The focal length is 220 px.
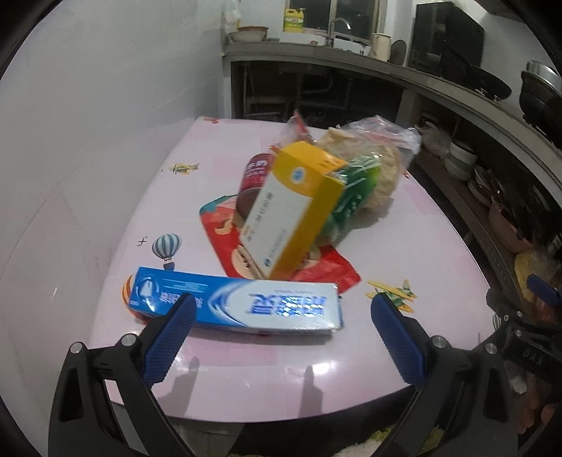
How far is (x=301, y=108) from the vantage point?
4.405ft

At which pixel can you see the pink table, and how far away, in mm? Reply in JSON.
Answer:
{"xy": [218, 379], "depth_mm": 158}

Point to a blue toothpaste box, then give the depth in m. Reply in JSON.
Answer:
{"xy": [239, 303], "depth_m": 0.176}

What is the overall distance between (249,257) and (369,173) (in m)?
0.185

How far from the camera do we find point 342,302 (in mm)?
222

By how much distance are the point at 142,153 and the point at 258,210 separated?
0.285 m

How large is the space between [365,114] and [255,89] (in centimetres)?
84.2

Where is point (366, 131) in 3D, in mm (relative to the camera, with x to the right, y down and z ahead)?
(132, -162, 286)

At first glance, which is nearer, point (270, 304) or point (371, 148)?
point (270, 304)

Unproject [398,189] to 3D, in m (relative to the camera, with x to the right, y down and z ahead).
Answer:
(0.240, -0.096, 0.388)

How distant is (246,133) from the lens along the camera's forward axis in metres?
0.506

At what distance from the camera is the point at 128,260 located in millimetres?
230

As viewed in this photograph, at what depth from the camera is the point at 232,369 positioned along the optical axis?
0.544 feet

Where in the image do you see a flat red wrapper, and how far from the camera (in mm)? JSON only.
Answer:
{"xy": [326, 271], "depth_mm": 247}

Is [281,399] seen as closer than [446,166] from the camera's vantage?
Yes

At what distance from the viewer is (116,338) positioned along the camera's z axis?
0.163 metres

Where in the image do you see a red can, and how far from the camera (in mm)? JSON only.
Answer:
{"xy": [255, 182], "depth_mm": 248}

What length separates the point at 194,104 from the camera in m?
0.583

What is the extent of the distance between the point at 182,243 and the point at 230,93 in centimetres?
113.6

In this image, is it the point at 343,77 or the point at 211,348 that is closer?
the point at 211,348

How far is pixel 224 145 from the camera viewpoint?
0.451 m

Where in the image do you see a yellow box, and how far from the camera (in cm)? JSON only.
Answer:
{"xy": [294, 207], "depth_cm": 19.0}

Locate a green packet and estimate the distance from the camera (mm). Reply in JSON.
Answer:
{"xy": [368, 172], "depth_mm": 258}
